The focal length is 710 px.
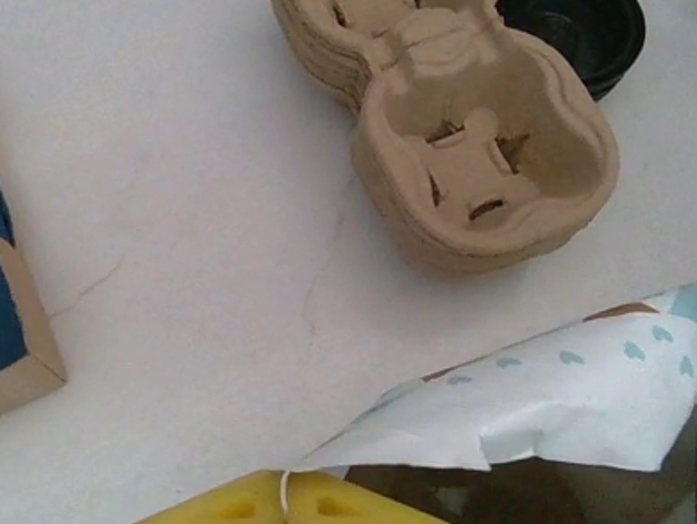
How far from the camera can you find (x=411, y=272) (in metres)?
0.382

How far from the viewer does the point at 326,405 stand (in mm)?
352

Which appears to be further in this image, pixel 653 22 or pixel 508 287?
pixel 653 22

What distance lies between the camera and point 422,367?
364mm

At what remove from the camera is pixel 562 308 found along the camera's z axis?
1.262ft

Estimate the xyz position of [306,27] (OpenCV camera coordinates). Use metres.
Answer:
(-0.021, -0.114, 0.340)

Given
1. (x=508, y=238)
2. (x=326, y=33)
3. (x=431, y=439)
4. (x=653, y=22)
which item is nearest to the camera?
(x=431, y=439)

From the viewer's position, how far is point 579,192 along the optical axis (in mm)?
329

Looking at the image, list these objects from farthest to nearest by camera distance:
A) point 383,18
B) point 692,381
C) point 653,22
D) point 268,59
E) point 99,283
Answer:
point 653,22 → point 268,59 → point 383,18 → point 99,283 → point 692,381

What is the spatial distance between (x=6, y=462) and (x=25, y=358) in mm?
75

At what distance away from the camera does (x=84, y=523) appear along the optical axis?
318 mm

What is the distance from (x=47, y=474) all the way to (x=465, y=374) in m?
0.282

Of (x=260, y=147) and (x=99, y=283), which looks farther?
(x=260, y=147)

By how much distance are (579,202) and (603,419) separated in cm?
23.2

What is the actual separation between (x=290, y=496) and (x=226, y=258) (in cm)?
29.8

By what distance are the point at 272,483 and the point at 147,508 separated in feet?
0.879

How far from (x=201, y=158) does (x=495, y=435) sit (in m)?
0.325

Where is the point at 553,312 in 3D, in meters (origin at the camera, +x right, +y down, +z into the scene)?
(0.106, 0.026, 0.383)

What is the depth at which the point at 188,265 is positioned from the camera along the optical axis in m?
0.369

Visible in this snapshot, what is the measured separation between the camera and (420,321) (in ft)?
1.223

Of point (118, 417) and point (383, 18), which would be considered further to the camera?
point (383, 18)

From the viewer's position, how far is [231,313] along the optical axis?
14.27 inches

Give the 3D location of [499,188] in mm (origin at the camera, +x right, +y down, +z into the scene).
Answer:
(75, -37, 361)
